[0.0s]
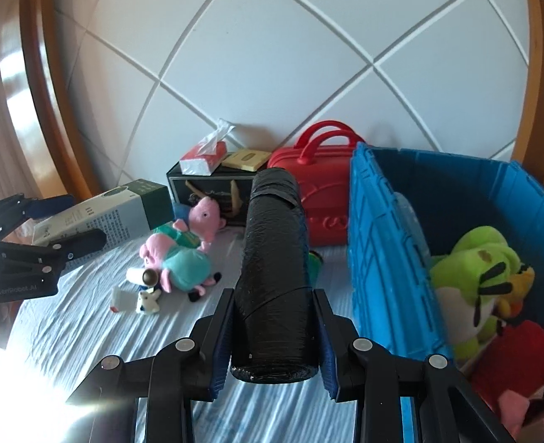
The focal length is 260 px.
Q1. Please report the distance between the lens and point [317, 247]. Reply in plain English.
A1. Its depth is about 0.656 meters.

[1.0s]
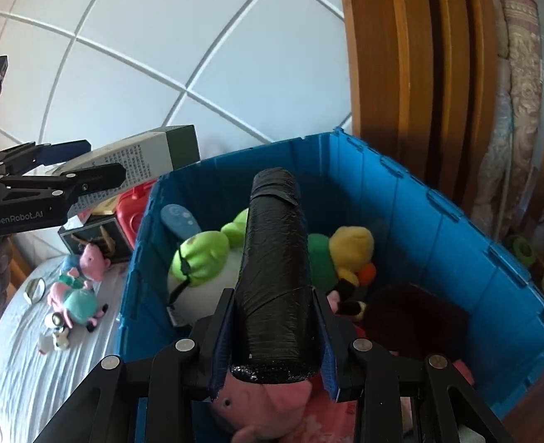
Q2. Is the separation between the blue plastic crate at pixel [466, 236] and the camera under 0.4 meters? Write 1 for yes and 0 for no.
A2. 1

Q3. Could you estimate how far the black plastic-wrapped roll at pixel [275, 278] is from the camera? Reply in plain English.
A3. It's roughly 0.111 meters from the lens.

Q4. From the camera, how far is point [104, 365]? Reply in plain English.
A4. That's 0.060 meters.

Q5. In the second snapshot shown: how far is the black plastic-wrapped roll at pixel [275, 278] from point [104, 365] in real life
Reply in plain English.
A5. The distance is about 0.078 meters.

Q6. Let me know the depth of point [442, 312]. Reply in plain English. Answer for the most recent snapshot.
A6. Its depth is about 0.261 meters.

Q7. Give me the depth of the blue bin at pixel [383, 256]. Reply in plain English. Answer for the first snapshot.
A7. About 0.251 meters from the camera.

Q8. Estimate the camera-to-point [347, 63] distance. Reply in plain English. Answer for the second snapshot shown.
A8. Looks like 0.595 meters.

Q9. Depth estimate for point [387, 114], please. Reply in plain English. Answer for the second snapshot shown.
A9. 0.578 meters from the camera.

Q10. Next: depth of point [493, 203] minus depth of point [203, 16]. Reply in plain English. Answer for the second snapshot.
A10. The gap is 0.248 meters.

